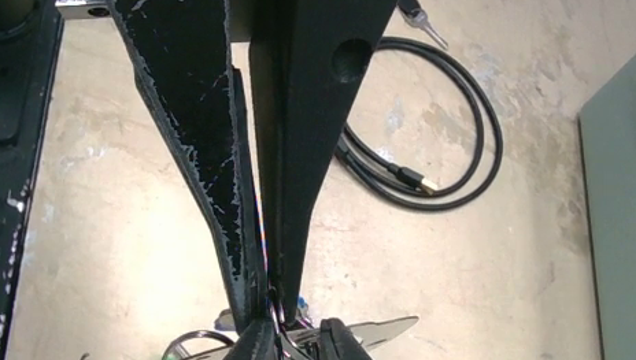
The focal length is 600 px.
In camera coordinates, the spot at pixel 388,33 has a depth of 53.1 cm.
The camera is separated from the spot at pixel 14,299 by 33.9 cm.
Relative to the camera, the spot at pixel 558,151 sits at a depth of 54.0 cm.
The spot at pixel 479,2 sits 59.0 cm from the camera.
